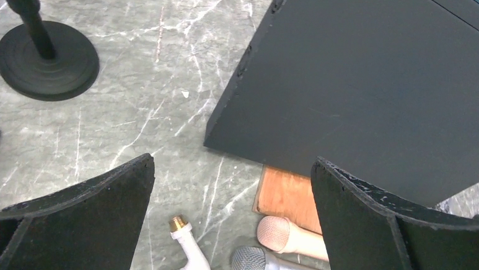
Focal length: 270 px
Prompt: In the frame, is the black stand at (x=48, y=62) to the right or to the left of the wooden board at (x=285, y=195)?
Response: left

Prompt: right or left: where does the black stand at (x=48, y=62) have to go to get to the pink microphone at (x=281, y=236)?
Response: right

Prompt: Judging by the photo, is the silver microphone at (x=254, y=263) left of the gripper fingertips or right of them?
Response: right

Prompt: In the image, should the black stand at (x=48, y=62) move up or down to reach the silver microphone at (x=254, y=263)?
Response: down

